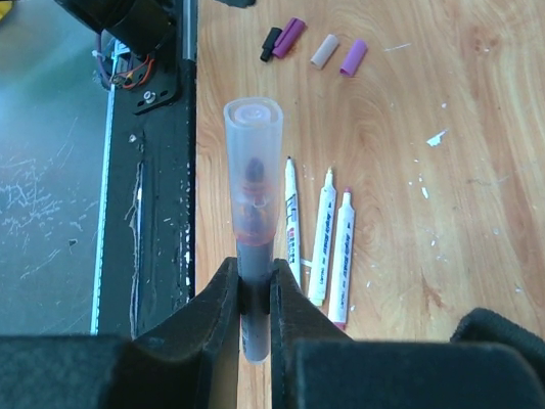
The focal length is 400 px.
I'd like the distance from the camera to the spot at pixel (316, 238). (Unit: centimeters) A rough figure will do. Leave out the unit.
31

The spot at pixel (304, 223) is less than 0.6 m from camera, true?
yes

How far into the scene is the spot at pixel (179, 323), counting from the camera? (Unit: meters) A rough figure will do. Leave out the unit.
0.08

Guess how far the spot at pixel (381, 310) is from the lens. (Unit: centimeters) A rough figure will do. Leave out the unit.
28

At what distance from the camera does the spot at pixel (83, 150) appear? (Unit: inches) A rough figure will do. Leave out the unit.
20

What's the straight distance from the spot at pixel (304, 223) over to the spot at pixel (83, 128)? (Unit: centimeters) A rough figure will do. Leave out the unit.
35

